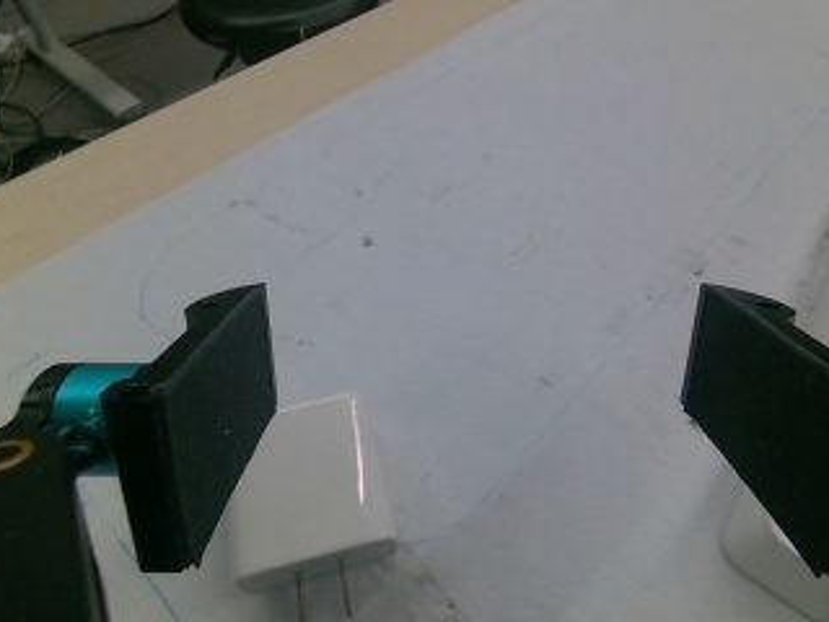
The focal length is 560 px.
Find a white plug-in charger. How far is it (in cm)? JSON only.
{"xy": [309, 514], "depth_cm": 15.9}
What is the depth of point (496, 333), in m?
0.230
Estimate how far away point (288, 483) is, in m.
0.164
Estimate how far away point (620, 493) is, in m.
0.193
